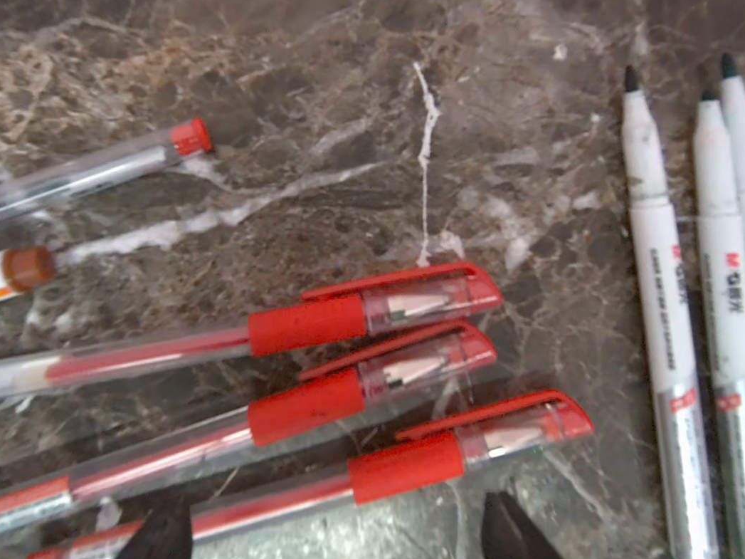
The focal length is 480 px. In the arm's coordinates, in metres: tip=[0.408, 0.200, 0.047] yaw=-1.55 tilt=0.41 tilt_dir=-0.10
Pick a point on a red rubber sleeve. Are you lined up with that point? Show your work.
Red rubber sleeve: pixel (326, 399)
Going straight down, the gripper lands at: (323, 417)
Error right in the image ≈ 0.001 m
Error up in the image ≈ 0.004 m
Image right, in the arm's axes = (cos(yaw), sin(yaw)) = (cos(-1.55), sin(-1.55)) = (0.021, -1.000)
Image up, in the arm's axes = (-sin(yaw), cos(yaw)) = (1.000, 0.021)
Move = error right * image right + error up * image up = 0.001 * (0.021, -1.000) + 0.004 * (1.000, 0.021) = (0.004, -0.001) m
Goal = tip + move = (0.408, 0.200) + (0.004, -0.001) = (0.412, 0.199) m
Distance to move = sqrt(0.004^2 + (-0.001)^2) = 0.004 m
Lined up (within 0.02 m)? 0.004 < 0.02, so yes
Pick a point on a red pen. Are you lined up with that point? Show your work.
Red pen: pixel (426, 295)
Going straight down, the gripper lands at: (323, 417)
Error right in the image ≈ 0.028 m
Error up in the image ≈ 0.027 m
Image right, in the arm's axes = (cos(yaw), sin(yaw)) = (cos(-1.55), sin(-1.55)) = (0.021, -1.000)
Image up, in the arm's axes = (-sin(yaw), cos(yaw)) = (1.000, 0.021)
Move = error right * image right + error up * image up = 0.028 * (0.021, -1.000) + 0.027 * (1.000, 0.021) = (0.028, -0.027) m
Goal = tip + move = (0.408, 0.200) + (0.028, -0.027) = (0.436, 0.173) m
Distance to move = sqrt(0.028^2 + (-0.027)^2) = 0.039 m
Lined up (within 0.02 m)? 0.039 >= 0.02, so no
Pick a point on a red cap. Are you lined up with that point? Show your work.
Red cap: pixel (189, 135)
Going straight down, the gripper lands at: (323, 417)
Error right in the image ≈ -0.033 m
Error up in the image ≈ 0.067 m
Image right, in the arm's axes = (cos(yaw), sin(yaw)) = (cos(-1.55), sin(-1.55)) = (0.021, -1.000)
Image up, in the arm's axes = (-sin(yaw), cos(yaw)) = (1.000, 0.021)
Move = error right * image right + error up * image up = -0.033 * (0.021, -1.000) + 0.067 * (1.000, 0.021) = (0.066, 0.034) m
Goal = tip + move = (0.408, 0.200) + (0.066, 0.034) = (0.474, 0.234) m
Distance to move = sqrt(0.066^2 + 0.034^2) = 0.074 m
Lined up (within 0.02 m)? 0.074 >= 0.02, so no
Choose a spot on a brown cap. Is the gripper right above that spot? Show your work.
Brown cap: pixel (28, 266)
Going straight down, the gripper lands at: (323, 417)
Error right in the image ≈ -0.071 m
Error up in the image ≈ 0.036 m
Image right, in the arm's axes = (cos(yaw), sin(yaw)) = (cos(-1.55), sin(-1.55)) = (0.021, -1.000)
Image up, in the arm's axes = (-sin(yaw), cos(yaw)) = (1.000, 0.021)
Move = error right * image right + error up * image up = -0.071 * (0.021, -1.000) + 0.036 * (1.000, 0.021) = (0.035, 0.072) m
Goal = tip + move = (0.408, 0.200) + (0.035, 0.072) = (0.443, 0.272) m
Distance to move = sqrt(0.035^2 + 0.072^2) = 0.080 m
Lined up (within 0.02 m)? 0.080 >= 0.02, so no
